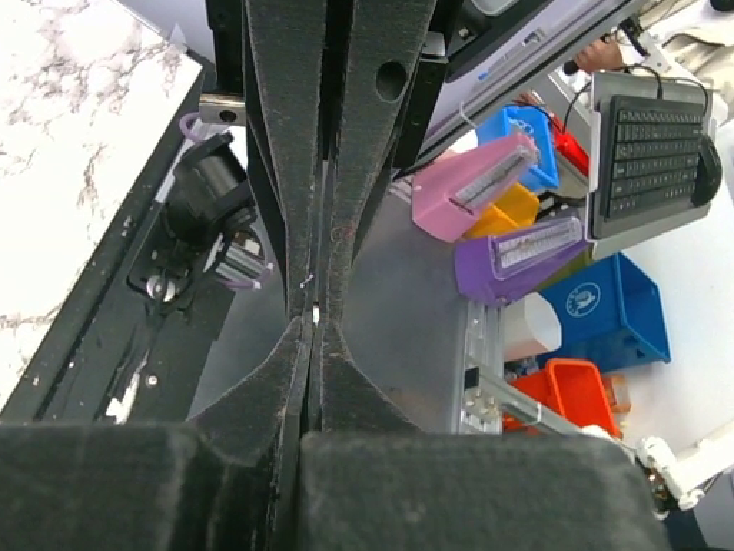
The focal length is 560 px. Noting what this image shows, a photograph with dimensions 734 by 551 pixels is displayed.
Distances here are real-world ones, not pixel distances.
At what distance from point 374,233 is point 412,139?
25.50 inches

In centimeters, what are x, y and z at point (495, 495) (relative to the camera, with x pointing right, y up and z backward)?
(0.7, -1.2, -3.2)

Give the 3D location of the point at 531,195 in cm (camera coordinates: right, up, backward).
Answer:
(30.3, 14.9, -104.7)

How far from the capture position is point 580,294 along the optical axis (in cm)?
240.6

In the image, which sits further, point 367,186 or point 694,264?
point 694,264

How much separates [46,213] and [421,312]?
1.697 ft

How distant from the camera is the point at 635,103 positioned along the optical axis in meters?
0.61

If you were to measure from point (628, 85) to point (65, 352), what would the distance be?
24.58 inches

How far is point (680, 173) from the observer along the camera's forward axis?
0.75m

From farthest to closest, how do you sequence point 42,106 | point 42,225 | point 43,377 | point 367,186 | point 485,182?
1. point 485,182
2. point 42,106
3. point 42,225
4. point 43,377
5. point 367,186

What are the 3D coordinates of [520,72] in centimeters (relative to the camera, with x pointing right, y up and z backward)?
(19.4, 25.9, -71.4)

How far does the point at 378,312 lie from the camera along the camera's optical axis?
783mm

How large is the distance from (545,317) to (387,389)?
0.69m

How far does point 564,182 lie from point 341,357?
4.683ft

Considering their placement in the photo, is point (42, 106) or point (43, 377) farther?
point (42, 106)

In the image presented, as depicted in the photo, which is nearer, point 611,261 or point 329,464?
point 329,464

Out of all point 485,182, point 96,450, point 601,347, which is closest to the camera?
point 96,450

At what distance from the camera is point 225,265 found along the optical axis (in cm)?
61.6

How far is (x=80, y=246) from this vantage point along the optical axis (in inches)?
21.33

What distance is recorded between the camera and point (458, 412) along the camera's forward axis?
0.82 meters

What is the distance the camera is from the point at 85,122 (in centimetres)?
59.5

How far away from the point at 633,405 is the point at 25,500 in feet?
8.62

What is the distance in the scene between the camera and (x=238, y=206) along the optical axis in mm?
521
